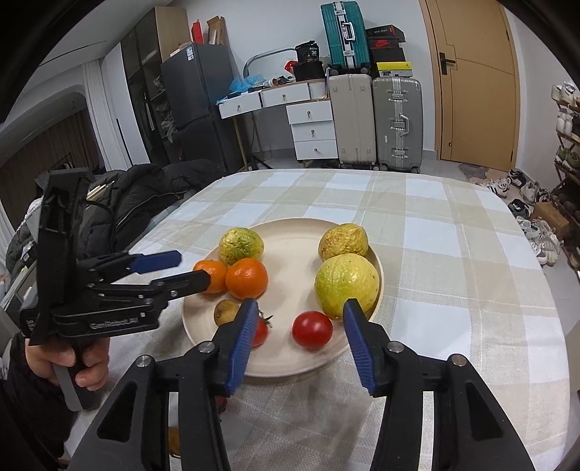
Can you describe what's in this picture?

A hand holds a black gripper beside a round plate of fruit on a table, with dark gripper fingers in the foreground and suitcases, drawers and a door in the background.

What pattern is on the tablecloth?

A pale checked pattern

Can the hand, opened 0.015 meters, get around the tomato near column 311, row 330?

no

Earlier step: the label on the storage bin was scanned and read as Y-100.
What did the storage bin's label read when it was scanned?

The storage bin's label read Y-100.

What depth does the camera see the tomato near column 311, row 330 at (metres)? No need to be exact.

0.16 meters

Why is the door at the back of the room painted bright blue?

The door at the back isn't bright blue; it's a tan, wood-like colour.

